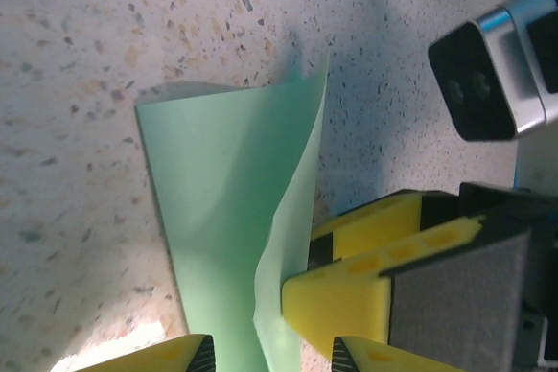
The thin pale mint-green paper sheet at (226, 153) within 10 centimeters of the fingers' ends? Format: JSON Answer: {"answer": true}
